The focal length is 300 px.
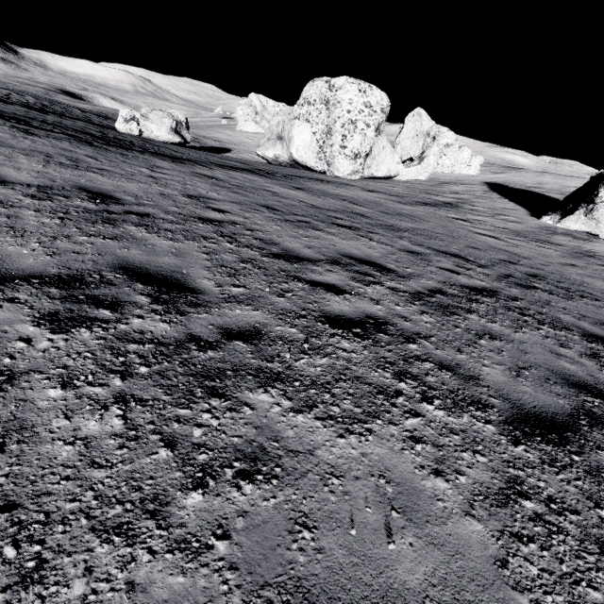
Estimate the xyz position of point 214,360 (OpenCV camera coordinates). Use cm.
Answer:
(-77, 51, 266)

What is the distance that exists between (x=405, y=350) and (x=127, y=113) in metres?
30.0

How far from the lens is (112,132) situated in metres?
20.2

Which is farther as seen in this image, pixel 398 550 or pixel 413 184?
pixel 413 184

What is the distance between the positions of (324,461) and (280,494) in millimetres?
383

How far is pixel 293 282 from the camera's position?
456cm

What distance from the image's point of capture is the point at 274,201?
992 cm

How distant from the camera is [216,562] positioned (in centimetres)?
144

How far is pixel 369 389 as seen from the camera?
2.80 metres

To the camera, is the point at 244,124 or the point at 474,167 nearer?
the point at 474,167

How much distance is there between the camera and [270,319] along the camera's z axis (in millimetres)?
3480

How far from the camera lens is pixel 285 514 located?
1687 mm

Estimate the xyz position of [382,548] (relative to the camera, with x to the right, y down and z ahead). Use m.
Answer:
(0.44, 1.35, 1.65)

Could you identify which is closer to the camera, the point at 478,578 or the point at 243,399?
the point at 478,578

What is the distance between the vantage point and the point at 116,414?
6.54 ft

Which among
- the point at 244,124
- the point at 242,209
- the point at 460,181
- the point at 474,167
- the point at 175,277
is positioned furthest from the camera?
the point at 244,124

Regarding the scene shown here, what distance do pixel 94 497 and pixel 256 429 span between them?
0.94 m

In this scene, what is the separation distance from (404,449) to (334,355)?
112 cm

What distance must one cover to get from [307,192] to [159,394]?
12.6 m

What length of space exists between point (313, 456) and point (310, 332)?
154 cm

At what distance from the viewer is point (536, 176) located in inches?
1475

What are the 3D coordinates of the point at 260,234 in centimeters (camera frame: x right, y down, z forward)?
(-88, -141, 633)

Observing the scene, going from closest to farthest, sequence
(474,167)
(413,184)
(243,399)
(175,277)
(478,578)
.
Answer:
1. (478,578)
2. (243,399)
3. (175,277)
4. (413,184)
5. (474,167)
